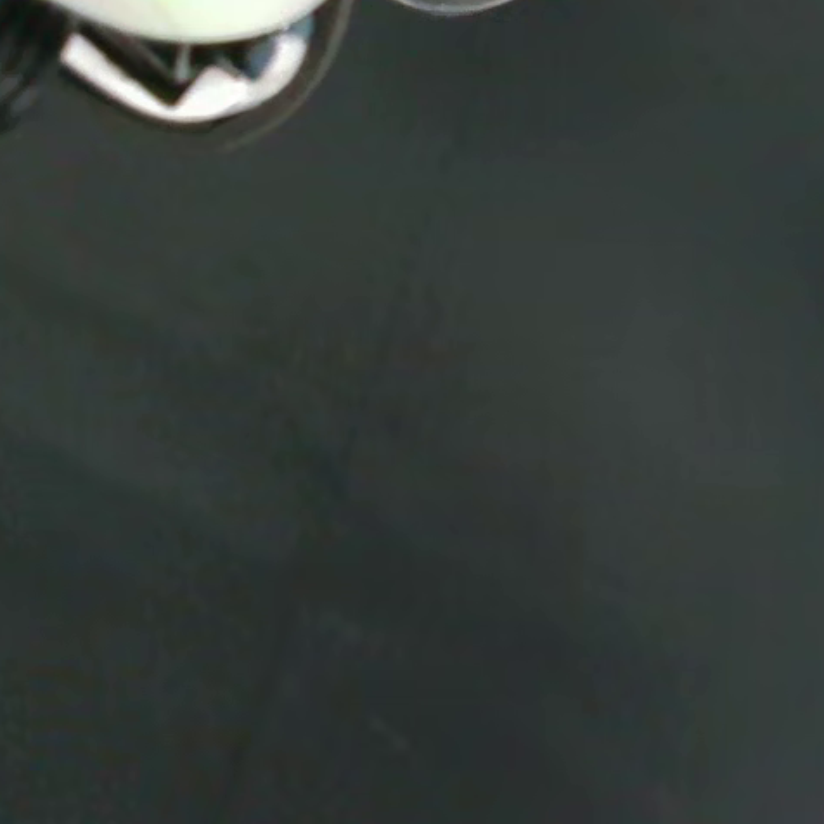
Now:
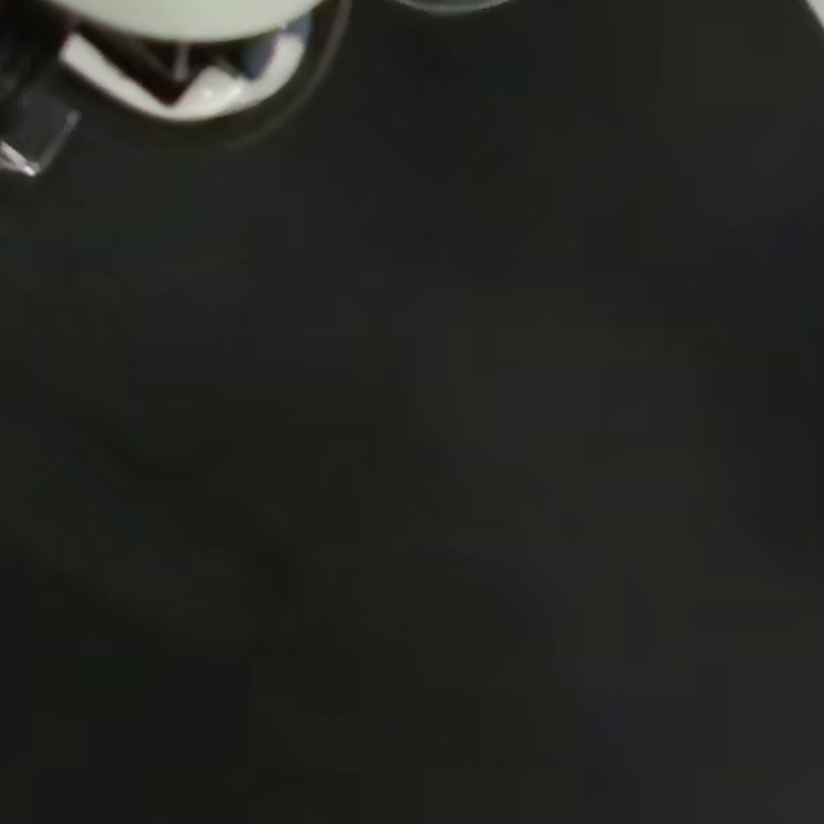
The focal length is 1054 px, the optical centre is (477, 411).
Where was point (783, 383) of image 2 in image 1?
out of view
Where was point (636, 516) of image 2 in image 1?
[702, 423]
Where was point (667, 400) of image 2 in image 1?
[730, 305]
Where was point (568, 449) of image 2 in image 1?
[629, 354]
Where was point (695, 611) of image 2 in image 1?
[766, 520]
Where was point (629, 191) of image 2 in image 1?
[683, 89]
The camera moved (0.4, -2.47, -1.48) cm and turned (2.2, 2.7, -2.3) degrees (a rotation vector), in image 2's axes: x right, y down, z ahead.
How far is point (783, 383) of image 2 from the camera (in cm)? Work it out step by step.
Same point in image 1: out of view, so can't triangulate
Depth ≈ 69.8 cm
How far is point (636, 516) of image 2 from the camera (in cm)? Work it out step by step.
Same point in image 1: (702, 423)
Lens distortion: small
Without the rotation = (702, 423) rotated by (-2.2, -2.7, 2.3) degrees = (649, 471)
Disparity in y = 471 − 516 = -45 px
Pixels from centre = 471 − 411 = 60 px
Depth = (focal length × move down − pixels from centre × move ahead) / disparity = (1054 × (-2.47) − 60 × (-1.48)) / (-45) = (-2603.38 − (-88.8)) / (-45) = -2514.58 / (-45) = 55.9 cm
